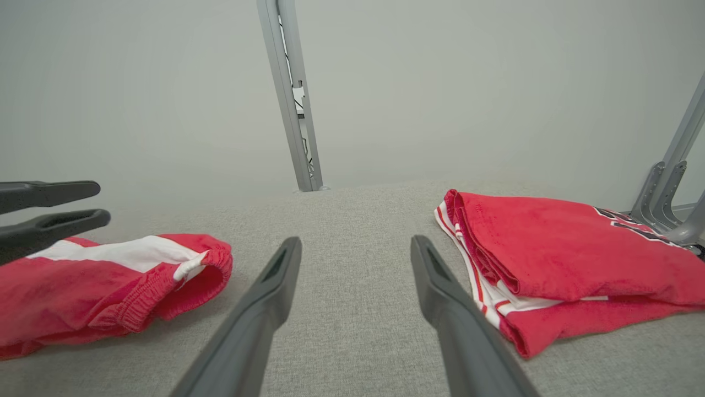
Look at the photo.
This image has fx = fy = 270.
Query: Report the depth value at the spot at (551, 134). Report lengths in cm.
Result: 70
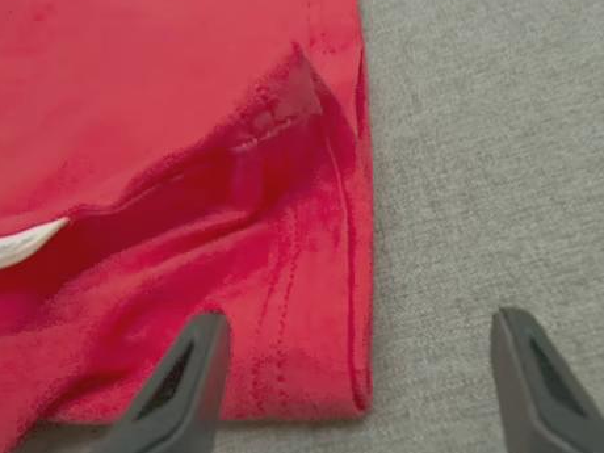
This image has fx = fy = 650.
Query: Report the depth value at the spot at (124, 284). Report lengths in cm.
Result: 15
